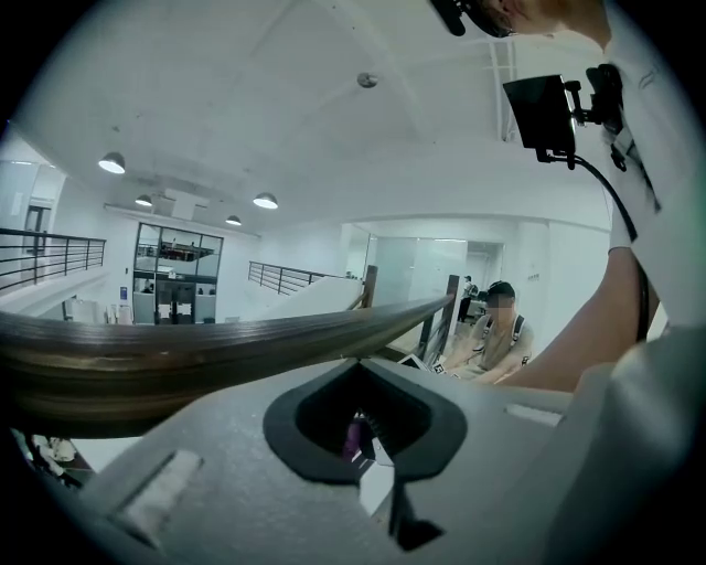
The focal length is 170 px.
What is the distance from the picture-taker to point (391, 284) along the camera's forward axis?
4.664 m

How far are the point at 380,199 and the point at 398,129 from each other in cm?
124.9

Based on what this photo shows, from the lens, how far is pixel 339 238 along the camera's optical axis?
374.8cm

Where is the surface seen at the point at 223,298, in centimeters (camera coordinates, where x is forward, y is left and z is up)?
(579.4, 543.5, -86.6)

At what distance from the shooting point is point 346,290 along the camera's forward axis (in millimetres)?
2603

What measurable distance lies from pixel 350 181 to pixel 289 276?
2.928 meters

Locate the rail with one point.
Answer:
(167, 348)

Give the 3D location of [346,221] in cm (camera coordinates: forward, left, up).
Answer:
(334.4, 17.3, 116.8)

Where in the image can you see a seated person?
(496, 332)

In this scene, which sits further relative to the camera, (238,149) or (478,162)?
(238,149)

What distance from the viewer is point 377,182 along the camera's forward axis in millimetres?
2852

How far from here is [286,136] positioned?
98.59 inches

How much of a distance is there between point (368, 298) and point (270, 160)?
3816mm

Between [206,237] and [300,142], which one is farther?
[206,237]

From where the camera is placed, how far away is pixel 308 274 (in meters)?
4.062

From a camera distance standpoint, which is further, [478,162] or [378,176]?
[378,176]

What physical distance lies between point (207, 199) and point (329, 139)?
13.506 ft

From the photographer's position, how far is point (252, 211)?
5.527 m

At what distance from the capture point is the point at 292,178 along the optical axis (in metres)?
3.868
